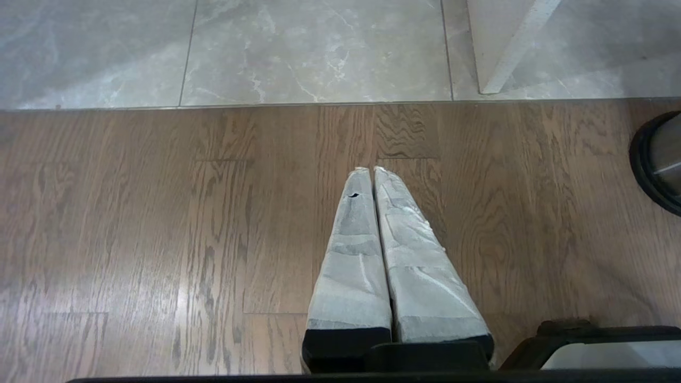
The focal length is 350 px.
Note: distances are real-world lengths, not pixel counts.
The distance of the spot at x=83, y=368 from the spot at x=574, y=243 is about 0.945 m.
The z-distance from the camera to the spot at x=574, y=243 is 0.663 m.
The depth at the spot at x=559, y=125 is 0.736 m.
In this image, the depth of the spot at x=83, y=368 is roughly 0.629 m.
